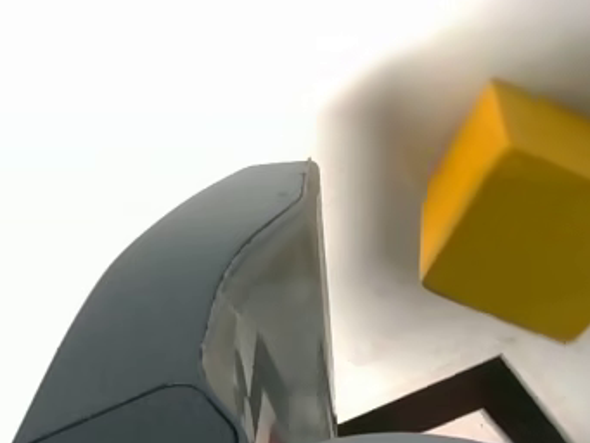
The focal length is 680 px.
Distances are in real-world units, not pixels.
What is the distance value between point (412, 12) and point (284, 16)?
31mm

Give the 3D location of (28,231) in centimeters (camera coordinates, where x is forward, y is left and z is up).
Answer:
(21.8, 8.5, -0.3)

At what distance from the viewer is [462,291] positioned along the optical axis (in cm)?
15.4

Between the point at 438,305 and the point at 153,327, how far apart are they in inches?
5.49

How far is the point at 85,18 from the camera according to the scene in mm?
177

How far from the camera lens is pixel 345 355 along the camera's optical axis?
0.22 metres

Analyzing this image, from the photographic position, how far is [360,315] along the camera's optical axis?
0.701 ft

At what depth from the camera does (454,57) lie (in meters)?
0.17

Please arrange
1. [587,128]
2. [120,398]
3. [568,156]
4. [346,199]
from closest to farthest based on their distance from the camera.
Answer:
[120,398], [568,156], [587,128], [346,199]

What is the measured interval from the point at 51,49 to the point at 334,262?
0.327ft

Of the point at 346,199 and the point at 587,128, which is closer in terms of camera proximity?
the point at 587,128

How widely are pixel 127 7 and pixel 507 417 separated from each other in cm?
17.6

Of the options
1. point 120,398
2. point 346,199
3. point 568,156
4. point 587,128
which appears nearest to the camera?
point 120,398

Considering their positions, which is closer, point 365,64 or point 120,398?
point 120,398

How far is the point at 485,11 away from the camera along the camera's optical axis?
0.523 feet

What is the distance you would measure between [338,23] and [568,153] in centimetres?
6.3

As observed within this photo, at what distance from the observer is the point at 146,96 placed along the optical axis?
0.610ft

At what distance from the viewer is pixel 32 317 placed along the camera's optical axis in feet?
0.78

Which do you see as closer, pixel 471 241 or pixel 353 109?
pixel 471 241

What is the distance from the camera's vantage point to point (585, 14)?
0.511 ft

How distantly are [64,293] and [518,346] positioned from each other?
150 millimetres

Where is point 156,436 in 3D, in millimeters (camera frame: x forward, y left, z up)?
(69, 14, -22)

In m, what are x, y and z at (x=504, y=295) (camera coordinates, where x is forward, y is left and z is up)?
(0.152, -0.048, -0.017)
